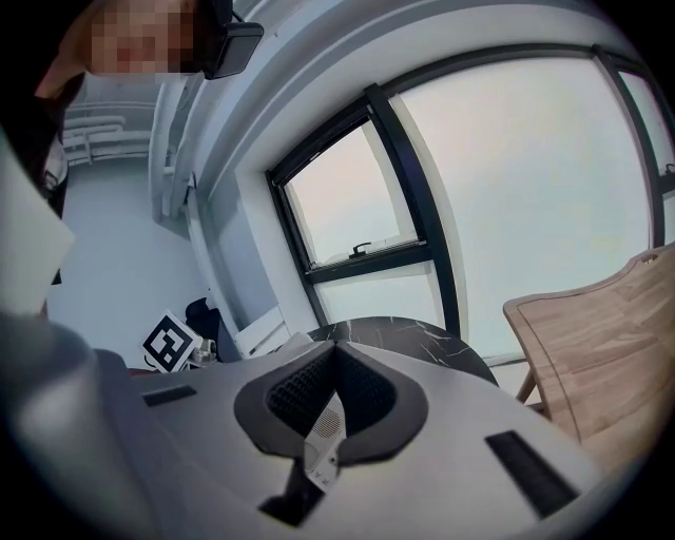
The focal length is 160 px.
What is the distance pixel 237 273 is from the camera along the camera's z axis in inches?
48.92

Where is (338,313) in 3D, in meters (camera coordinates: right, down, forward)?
(-0.009, 0.366, 1.208)

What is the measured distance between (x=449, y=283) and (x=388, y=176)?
61.9 centimetres

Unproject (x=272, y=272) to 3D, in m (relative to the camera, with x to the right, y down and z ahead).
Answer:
(-0.435, 0.039, 0.997)

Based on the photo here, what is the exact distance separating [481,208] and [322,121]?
0.99 metres

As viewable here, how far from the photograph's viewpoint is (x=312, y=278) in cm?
117.6

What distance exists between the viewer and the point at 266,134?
695mm

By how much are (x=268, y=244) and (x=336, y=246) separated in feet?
1.52

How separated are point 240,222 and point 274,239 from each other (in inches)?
10.66

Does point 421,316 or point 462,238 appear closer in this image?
point 462,238

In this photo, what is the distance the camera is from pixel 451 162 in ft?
1.92

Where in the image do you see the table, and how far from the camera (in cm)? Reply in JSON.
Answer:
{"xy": [422, 339], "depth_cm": 40.7}

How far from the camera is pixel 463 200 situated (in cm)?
61.3

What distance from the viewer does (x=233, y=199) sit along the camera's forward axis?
0.97 metres

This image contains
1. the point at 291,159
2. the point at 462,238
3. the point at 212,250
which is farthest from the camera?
the point at 212,250

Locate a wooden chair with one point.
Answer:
[601, 315]

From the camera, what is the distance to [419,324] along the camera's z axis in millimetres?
479

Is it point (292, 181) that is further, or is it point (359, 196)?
point (292, 181)

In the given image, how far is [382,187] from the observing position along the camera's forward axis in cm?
79.5
